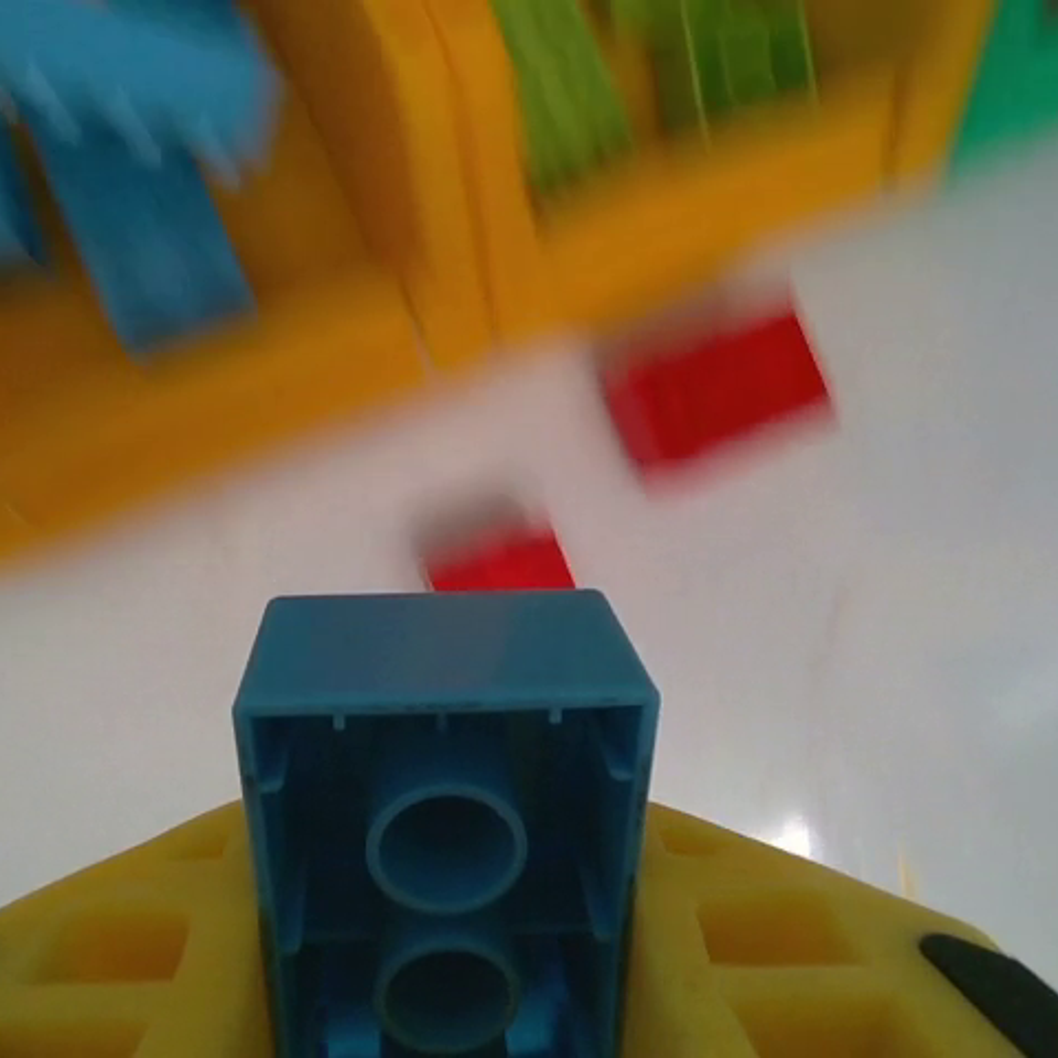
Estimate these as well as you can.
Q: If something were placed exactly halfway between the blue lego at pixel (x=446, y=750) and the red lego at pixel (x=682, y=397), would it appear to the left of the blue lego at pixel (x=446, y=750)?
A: No
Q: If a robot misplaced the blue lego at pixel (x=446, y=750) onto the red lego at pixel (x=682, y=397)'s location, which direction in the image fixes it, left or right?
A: Left
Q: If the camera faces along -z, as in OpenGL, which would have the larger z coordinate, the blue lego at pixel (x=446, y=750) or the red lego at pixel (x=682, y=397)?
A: The blue lego
